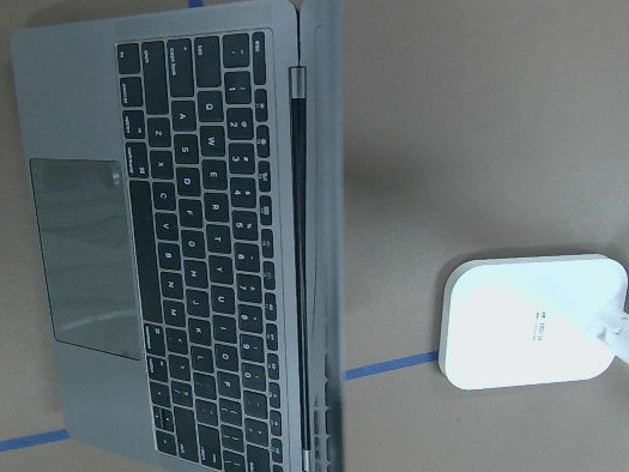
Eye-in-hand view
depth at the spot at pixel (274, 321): 32.5 centimetres.
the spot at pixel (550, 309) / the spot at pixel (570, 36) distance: 22.7 centimetres.
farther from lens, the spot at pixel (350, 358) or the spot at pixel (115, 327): The spot at pixel (350, 358).
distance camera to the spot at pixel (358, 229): 44.0 centimetres.
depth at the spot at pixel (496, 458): 54.3 centimetres.
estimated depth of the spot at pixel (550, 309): 49.0 centimetres.
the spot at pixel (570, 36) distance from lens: 45.2 centimetres.
